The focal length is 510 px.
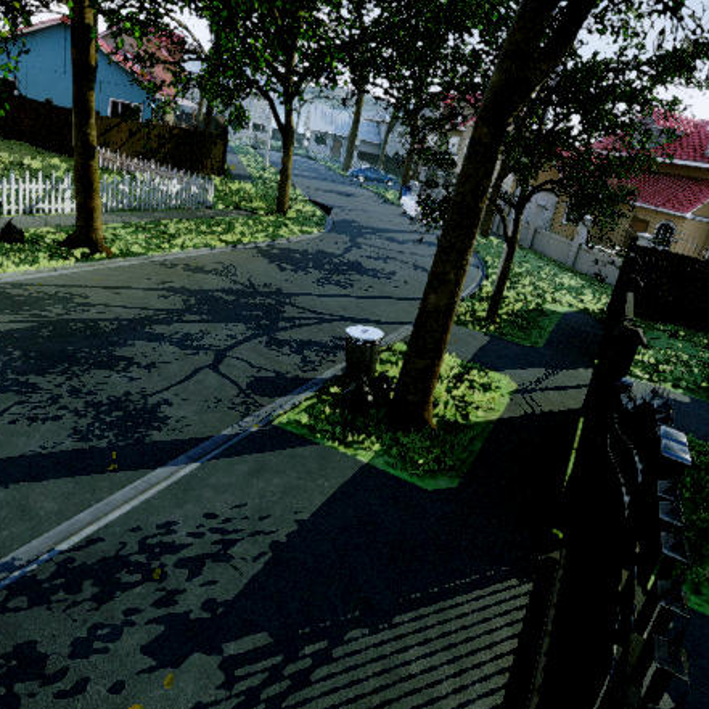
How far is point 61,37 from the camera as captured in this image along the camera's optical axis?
3084 cm

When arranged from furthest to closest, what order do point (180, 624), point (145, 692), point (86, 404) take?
point (86, 404) > point (180, 624) > point (145, 692)

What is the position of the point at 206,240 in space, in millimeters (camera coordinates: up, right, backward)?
(3656, -4587, -16166)

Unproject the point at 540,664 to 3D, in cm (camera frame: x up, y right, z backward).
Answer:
(-254, 157, -451)

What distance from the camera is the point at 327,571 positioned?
17.4 feet

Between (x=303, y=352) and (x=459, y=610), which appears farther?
(x=303, y=352)

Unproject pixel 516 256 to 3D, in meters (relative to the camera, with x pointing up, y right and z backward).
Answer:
(4.74, 7.78, -23.65)

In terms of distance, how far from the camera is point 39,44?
30.7 meters

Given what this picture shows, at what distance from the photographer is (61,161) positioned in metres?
22.9

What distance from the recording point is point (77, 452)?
644 centimetres

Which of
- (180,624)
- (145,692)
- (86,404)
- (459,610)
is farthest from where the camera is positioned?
(86,404)

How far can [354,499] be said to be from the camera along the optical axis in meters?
6.34

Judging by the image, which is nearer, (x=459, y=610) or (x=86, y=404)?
(x=459, y=610)

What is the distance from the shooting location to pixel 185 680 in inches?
166

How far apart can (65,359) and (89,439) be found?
7.31 ft

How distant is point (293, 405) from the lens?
819cm

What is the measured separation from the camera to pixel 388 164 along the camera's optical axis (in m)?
60.1

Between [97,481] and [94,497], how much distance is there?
0.25 meters

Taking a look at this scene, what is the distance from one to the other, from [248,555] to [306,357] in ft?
16.0

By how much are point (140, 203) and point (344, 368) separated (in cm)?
1235

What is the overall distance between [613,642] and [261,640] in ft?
10.5

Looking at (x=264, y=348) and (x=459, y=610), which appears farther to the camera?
(x=264, y=348)

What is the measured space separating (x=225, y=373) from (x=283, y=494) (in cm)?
310
